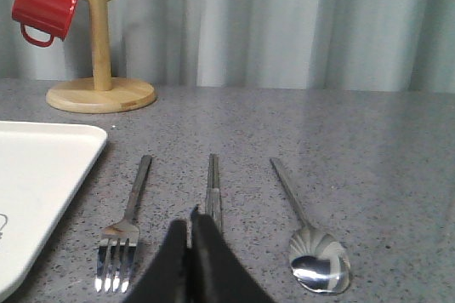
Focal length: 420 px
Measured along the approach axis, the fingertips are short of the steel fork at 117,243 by 11.9 cm.
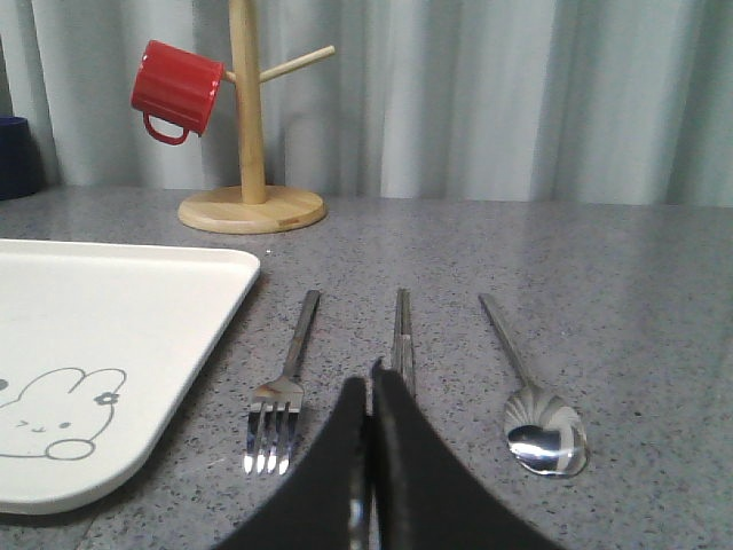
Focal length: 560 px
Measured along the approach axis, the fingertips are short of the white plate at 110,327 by 21.8 cm.
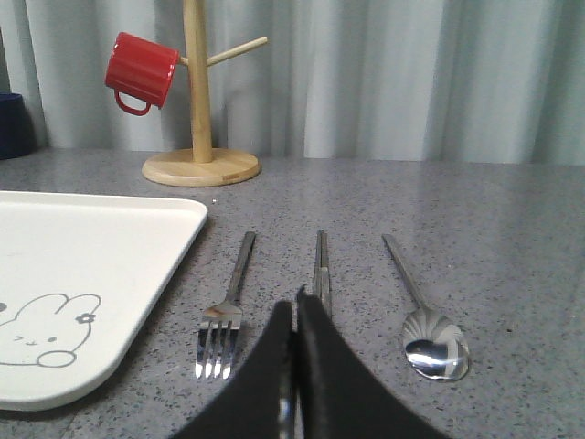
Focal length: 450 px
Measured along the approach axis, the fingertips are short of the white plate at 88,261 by 21.8 cm.
